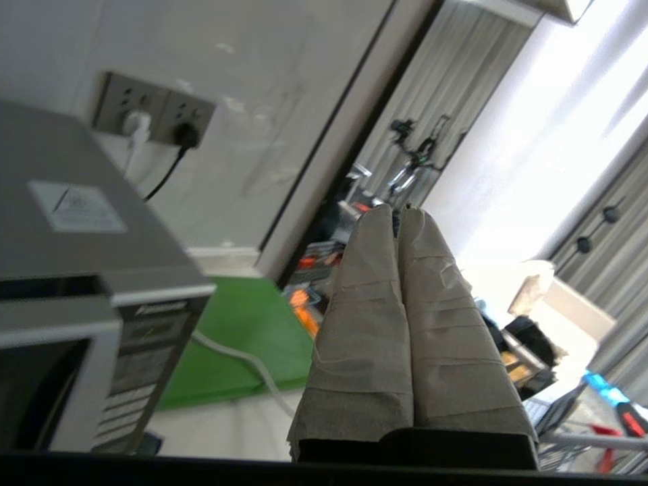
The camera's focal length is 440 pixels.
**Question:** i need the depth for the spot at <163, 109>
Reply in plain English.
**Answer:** It's roughly 64.8 centimetres from the lens.

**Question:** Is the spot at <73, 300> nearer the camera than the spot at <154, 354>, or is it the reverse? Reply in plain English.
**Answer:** The spot at <73, 300> is the nearer one.

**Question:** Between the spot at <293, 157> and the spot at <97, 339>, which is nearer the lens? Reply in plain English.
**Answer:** Should be the spot at <97, 339>.

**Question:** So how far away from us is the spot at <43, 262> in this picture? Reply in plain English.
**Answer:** I'd say 34.5 centimetres.

